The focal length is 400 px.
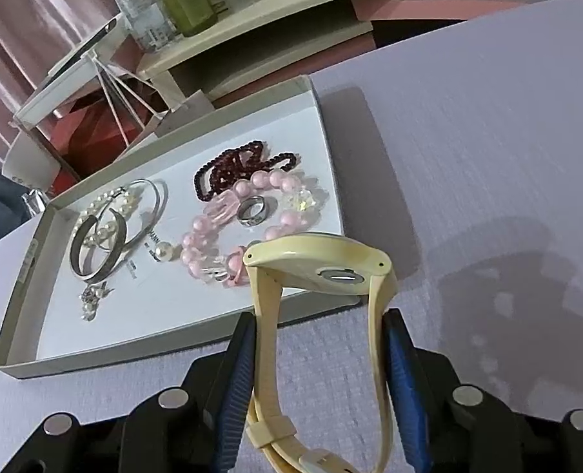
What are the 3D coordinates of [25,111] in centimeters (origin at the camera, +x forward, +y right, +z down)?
(57.7, -48.6, -21.8)

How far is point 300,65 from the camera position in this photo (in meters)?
0.656

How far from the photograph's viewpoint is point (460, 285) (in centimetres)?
17.0

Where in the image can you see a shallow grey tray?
(19, 357)

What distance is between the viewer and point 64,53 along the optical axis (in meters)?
0.870

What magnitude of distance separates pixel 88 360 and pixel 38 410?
8.2 cm

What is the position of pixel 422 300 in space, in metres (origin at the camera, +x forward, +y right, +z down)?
(0.174, 0.059, 0.030)

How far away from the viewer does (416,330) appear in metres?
0.167

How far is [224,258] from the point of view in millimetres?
243

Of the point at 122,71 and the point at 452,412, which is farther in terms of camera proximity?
the point at 122,71

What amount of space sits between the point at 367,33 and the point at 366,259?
2.088 ft

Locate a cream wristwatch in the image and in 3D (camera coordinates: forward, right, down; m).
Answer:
[315, 319], at (0.193, 0.011, 0.041)

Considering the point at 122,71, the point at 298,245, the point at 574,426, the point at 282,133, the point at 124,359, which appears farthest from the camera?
the point at 122,71

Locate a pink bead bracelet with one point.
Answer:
[218,242]

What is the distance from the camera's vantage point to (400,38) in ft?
2.027

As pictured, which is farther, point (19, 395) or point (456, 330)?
point (19, 395)

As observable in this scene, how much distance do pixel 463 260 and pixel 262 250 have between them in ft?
0.347

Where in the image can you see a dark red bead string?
(238,167)

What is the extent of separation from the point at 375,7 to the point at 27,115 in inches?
25.17

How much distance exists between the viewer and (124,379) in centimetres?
21.8

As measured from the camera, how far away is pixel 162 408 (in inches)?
3.01
